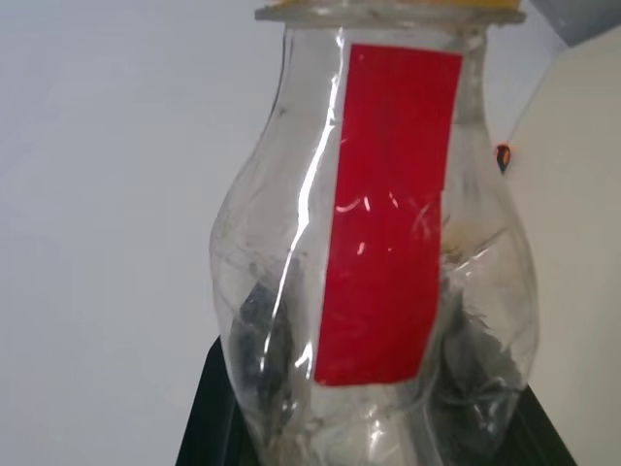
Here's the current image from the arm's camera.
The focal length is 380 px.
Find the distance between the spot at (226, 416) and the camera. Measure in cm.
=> 7.0
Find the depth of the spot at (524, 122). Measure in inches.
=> 25.7
